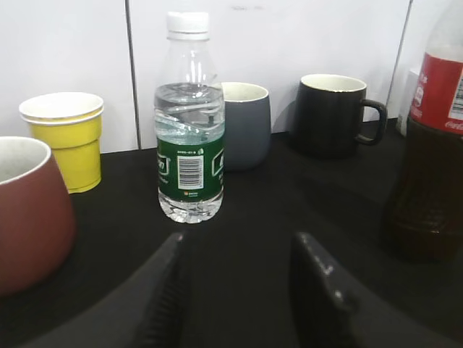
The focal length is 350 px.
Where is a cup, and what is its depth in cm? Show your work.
Pixel: (331, 101)
Edges: (295, 109), (385, 126)
Apparent size = sqrt((385 - 295)^2 + (126 - 109)^2) = 92 px
Real size ≈ 10.4 cm
Distance from the camera = focal length * real size / apparent size = 350 * 10.4 / 92 = 39.6 cm
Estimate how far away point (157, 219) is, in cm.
30.8
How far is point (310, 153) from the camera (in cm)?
43.4
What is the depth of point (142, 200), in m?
0.33
